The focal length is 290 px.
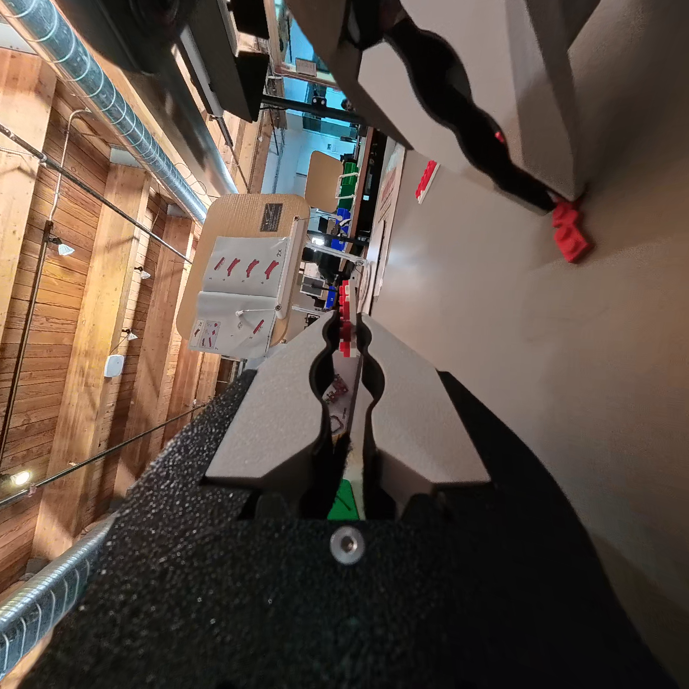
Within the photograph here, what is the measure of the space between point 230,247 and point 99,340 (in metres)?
3.519

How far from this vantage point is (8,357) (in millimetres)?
2479

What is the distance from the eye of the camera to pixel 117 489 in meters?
4.300

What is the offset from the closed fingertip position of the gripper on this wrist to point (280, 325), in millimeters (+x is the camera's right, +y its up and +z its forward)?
(-122, 20, 392)

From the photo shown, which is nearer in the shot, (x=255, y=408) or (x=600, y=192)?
(x=255, y=408)

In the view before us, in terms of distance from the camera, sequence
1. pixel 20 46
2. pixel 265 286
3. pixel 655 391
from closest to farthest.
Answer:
pixel 655 391 < pixel 265 286 < pixel 20 46

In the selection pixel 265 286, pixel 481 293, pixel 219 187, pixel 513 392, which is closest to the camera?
pixel 513 392

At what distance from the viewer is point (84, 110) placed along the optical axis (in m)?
2.666

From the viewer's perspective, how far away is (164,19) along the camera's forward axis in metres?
0.096

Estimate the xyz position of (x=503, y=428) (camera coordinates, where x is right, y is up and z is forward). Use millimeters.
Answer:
(42, -22, 76)

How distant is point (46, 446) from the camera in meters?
3.010

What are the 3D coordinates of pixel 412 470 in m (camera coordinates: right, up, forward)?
(0.015, -0.029, 0.065)

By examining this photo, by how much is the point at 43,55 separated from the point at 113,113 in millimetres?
469

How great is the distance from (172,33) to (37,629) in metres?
3.845

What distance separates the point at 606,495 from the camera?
0.082m

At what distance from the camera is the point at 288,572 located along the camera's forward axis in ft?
0.152

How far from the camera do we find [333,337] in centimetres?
12.6

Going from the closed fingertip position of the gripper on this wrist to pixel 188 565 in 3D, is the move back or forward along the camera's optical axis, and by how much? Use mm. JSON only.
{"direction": "back", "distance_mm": 105}

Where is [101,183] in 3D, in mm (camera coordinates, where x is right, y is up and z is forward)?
(-2628, 1742, 3129)

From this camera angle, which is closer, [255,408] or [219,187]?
[255,408]

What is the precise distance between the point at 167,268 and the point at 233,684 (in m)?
5.253

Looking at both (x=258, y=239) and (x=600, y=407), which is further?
(x=258, y=239)

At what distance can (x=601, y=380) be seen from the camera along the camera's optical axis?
0.089 metres

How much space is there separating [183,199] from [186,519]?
4270mm

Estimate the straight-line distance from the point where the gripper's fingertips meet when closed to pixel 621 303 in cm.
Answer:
10.6

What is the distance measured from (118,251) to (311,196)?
2.599 m

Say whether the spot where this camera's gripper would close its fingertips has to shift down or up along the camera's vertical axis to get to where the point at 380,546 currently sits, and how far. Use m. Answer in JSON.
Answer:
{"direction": "down", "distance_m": 0.050}
